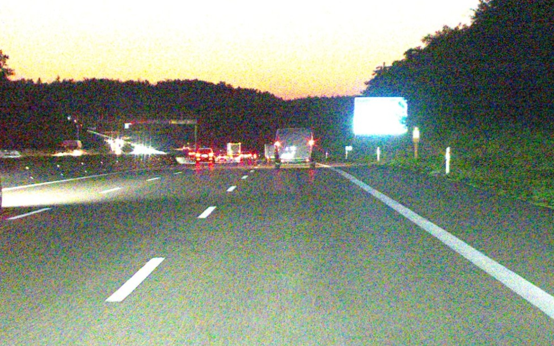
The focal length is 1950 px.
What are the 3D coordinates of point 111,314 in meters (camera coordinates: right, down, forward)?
(-1.39, 1.18, 16.46)

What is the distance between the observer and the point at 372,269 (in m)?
21.7

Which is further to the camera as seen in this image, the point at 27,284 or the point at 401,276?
the point at 401,276

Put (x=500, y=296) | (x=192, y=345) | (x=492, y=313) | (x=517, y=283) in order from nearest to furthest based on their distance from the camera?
(x=192, y=345), (x=492, y=313), (x=500, y=296), (x=517, y=283)

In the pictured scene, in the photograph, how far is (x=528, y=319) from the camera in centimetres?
1623

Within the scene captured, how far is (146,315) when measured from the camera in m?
16.4

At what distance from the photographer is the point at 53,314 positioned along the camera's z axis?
53.7 ft

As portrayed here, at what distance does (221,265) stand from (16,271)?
2.51m

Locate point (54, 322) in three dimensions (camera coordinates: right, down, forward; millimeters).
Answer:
(-1788, 1197, 15728)

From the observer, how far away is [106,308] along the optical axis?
56.1ft

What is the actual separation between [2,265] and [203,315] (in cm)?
652

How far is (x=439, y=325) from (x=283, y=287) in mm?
4068

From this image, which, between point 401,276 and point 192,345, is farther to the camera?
point 401,276

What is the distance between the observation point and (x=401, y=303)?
694 inches

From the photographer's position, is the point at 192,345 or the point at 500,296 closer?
the point at 192,345

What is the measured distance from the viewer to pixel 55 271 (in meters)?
21.6

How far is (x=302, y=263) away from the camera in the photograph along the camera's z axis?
22.8m

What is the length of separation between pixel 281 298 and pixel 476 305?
1.84 m

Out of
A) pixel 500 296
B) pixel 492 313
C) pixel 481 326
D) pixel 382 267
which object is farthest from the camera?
pixel 382 267

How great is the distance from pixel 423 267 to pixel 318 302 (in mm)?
4653

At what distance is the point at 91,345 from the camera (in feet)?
46.2

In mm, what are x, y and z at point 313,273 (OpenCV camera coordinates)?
(395, 1080, 21161)

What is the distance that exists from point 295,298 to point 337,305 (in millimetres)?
888
